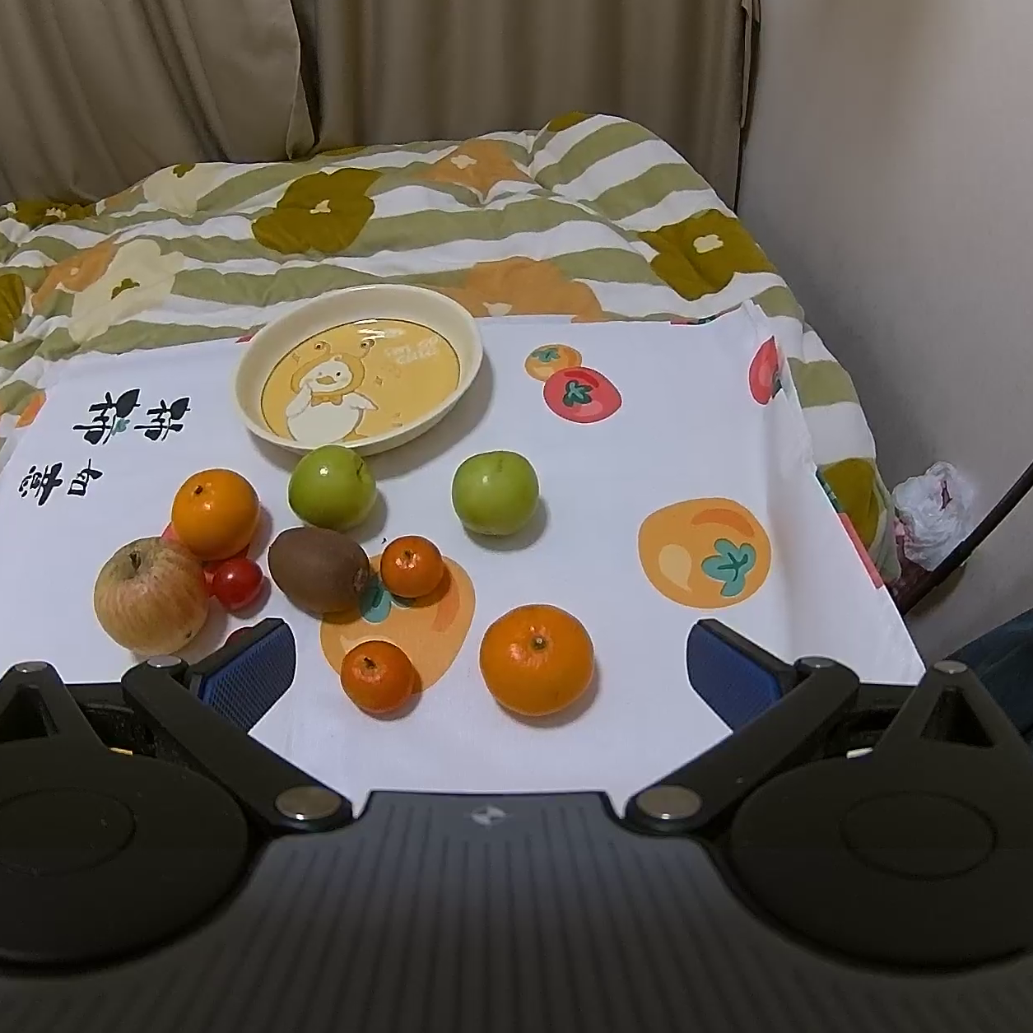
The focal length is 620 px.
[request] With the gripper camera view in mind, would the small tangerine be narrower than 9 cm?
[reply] Yes
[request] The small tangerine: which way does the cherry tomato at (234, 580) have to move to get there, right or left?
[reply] Right
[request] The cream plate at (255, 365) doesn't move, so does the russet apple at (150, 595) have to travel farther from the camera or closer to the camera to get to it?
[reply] Farther
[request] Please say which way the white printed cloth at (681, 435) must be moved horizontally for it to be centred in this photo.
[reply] Left
